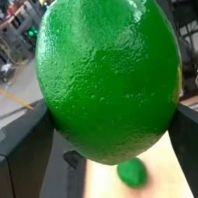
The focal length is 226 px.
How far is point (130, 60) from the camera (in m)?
0.080
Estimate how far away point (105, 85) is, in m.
0.081
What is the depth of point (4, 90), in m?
4.036
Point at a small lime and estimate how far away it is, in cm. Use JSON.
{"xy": [131, 172], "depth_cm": 50.2}
